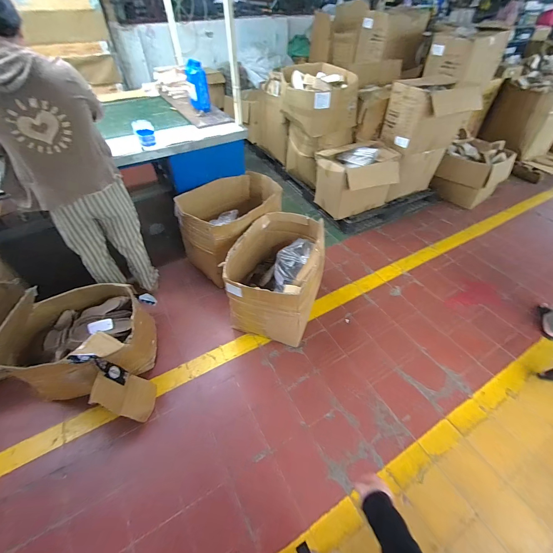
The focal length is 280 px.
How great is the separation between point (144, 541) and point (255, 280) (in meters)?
1.322

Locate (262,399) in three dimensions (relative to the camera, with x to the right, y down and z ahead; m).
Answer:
(-0.074, 0.631, 1.432)

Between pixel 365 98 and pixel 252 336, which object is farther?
pixel 365 98

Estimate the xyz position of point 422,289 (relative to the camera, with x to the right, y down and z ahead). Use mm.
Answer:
(1010, 91, 1932)

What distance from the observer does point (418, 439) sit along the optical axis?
132.4 cm

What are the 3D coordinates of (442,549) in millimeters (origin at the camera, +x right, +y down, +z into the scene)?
(635, 1047, 1071)

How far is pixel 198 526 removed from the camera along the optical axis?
3.672 feet

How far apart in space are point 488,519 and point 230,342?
1.399m

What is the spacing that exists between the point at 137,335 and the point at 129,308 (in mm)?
204

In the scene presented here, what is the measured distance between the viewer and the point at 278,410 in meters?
1.409

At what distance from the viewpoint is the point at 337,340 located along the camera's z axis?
166.1 cm

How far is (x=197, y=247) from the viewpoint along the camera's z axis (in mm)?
1825

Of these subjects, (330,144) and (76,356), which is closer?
(76,356)

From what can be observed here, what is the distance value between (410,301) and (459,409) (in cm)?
70.8

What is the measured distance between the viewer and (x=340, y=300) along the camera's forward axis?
1.867 metres

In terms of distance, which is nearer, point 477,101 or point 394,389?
point 394,389

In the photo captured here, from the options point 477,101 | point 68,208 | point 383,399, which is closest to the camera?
point 68,208

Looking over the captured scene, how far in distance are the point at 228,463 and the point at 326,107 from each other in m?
2.251

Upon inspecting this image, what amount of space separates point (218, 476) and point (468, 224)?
8.478 ft

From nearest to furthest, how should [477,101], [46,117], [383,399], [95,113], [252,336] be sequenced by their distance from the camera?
[46,117]
[95,113]
[383,399]
[252,336]
[477,101]

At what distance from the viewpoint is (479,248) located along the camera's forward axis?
7.397 ft

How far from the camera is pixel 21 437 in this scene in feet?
4.402

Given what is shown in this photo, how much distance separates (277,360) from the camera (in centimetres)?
156.0
